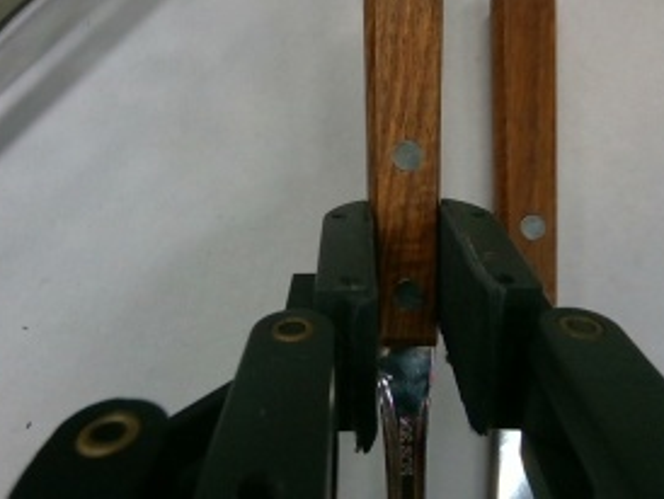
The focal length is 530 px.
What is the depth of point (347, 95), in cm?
13.7
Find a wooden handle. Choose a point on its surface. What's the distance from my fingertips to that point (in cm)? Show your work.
Where the fingertips would meet: pixel (405, 243), depth ≈ 11.4 cm
Wooden handle: pixel (401, 44), depth ≈ 8.6 cm
Ahead = object depth - fingertip depth = 8.6 - 11.4 = -2.8 cm
Right of the fingertips ≈ -0.3 cm
Down from the fingertips ≈ -3.4 cm
Total distance = sqrt(ahead^2 + right^2 + down^2) = sqrt((-2.8)^2 + (-0.3)^2 + (-3.4)^2) = 4.4 cm
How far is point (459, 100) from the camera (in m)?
0.138
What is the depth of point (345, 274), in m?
0.074
